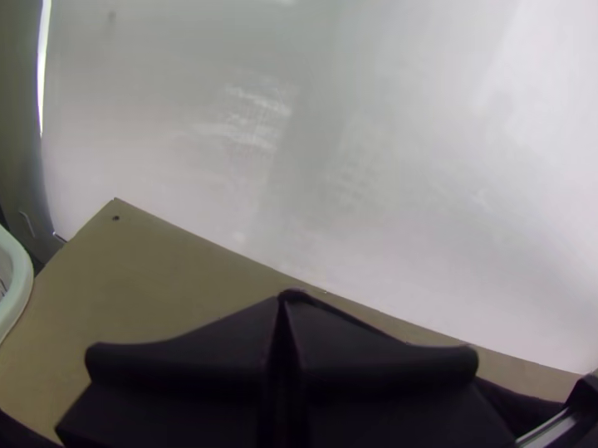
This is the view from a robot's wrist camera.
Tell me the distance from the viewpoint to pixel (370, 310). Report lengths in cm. Around 28.5 centimetres.
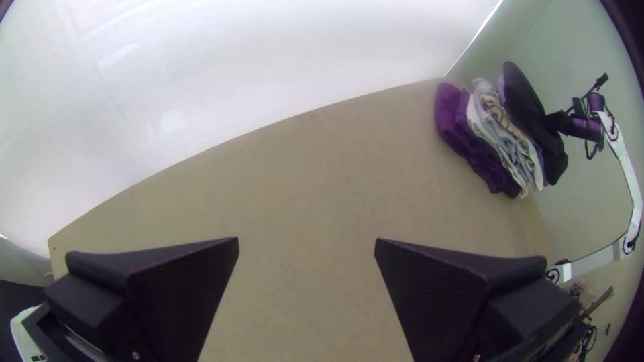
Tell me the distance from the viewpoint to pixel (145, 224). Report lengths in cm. Around 29.2 centimetres.
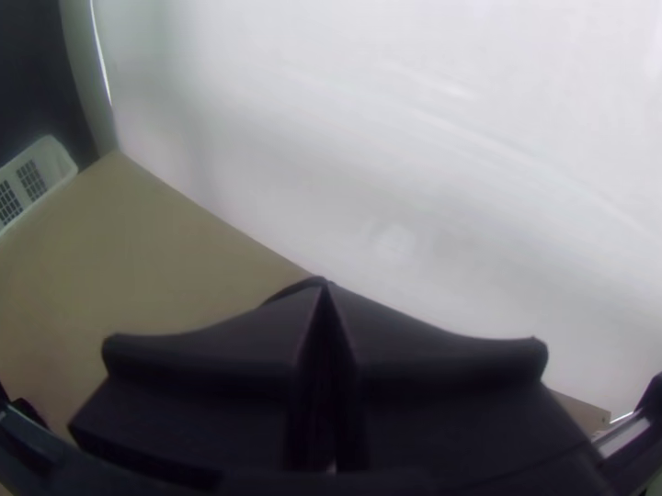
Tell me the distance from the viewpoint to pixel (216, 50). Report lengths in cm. Around 43.3 centimetres.
